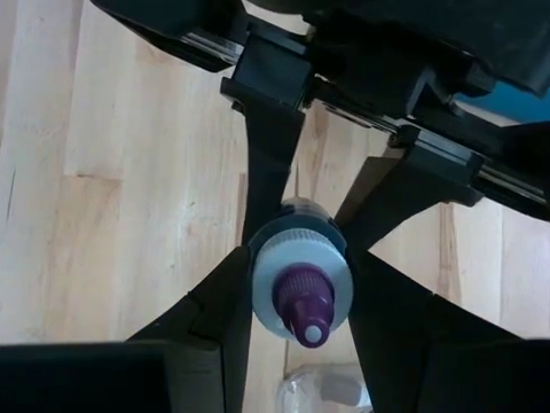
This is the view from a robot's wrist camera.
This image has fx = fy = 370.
Measured from the camera, the farther of point (103, 277) and point (421, 389) is point (103, 277).
From the viewpoint of this photo, point (178, 68) is 11 inches away.
Between point (10, 274) and point (180, 319), the one lying at greater depth is point (10, 274).
In this image, the depth of point (157, 193) is roughly 11 inches.
Taking depth into account, point (178, 68) and point (103, 277) are 6 inches apart.
In camera coordinates, point (283, 350) has a depth of 11 inches.
From point (421, 389) to point (283, 350) it is 9 inches.
